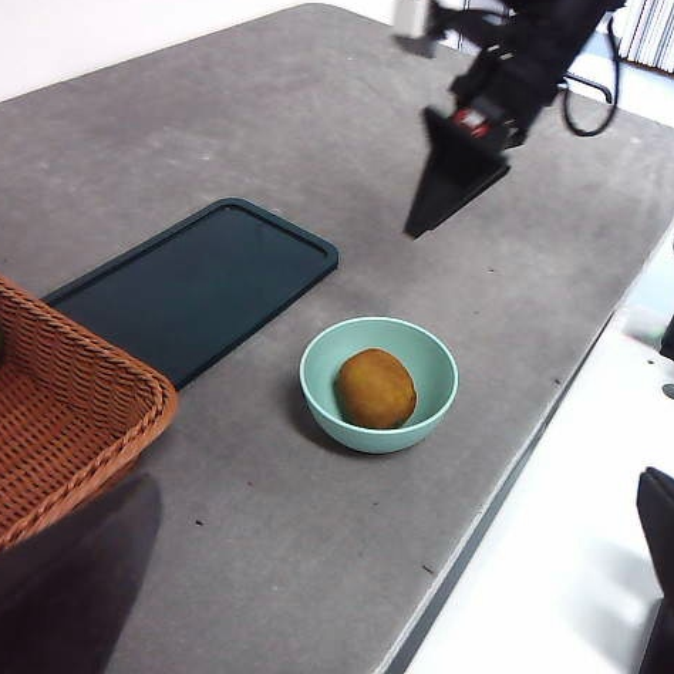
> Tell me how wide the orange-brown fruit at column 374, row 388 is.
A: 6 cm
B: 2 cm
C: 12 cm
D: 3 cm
A
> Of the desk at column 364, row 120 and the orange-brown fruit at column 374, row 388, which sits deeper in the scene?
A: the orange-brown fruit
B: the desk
B
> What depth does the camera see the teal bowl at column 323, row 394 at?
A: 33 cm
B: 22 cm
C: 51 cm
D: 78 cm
C
